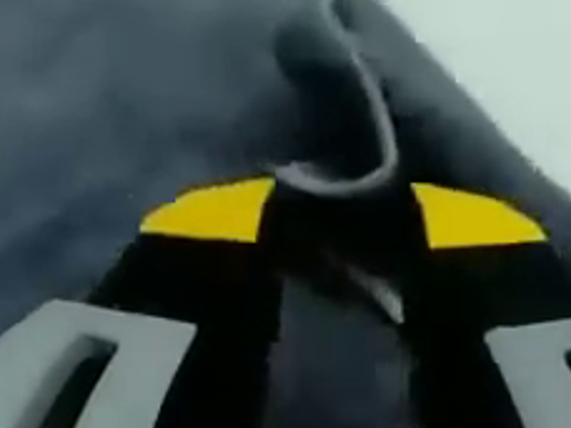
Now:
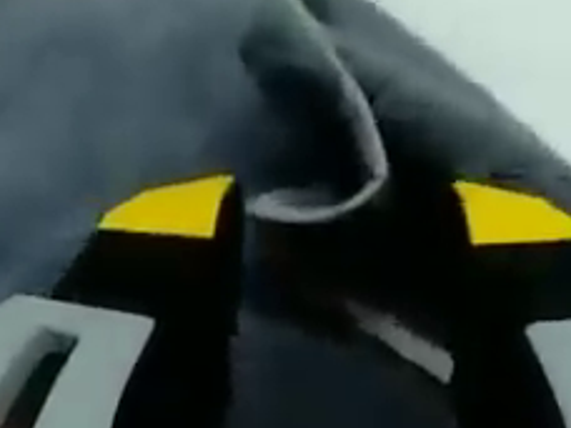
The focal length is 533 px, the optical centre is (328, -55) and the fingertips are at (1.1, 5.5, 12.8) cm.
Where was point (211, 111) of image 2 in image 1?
[243, 89]
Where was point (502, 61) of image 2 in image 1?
[506, 87]
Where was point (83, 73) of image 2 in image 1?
[124, 39]
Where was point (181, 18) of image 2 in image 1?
[219, 4]
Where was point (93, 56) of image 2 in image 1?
[135, 25]
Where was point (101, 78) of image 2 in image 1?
[141, 46]
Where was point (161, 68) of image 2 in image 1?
[198, 46]
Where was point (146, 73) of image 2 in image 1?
[184, 48]
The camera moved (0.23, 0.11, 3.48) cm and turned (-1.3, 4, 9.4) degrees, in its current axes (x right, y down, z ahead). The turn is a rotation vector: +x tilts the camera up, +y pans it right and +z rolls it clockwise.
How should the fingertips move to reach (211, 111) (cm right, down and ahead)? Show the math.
Same point in image 1: (243, 89)
Lens distortion: too large to triangulate
Depth by eye ≈ 24.7 cm
Right of the camera ≈ -5.7 cm
Down from the camera ≈ 8.1 cm
From the fingertips = (right, down, depth) − fingertips = (-5.7, 8.1, 24.7) − (1.1, 5.5, 12.8) = (-6.8, 2.6, 11.9) cm
Between the fingers? no
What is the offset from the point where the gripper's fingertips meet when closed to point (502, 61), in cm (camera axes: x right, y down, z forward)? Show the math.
Same point in image 1: (506, 87)
Lens distortion: too large to triangulate
Depth by eye ≈ 25.3 cm
Right of the camera ≈ 8.7 cm
Down from the camera ≈ 5.8 cm
From the fingertips = (right, down, depth) − fingertips = (8.7, 5.8, 25.3) − (1.1, 5.5, 12.8) = (7.6, 0.3, 12.5) cm
Between the fingers? no
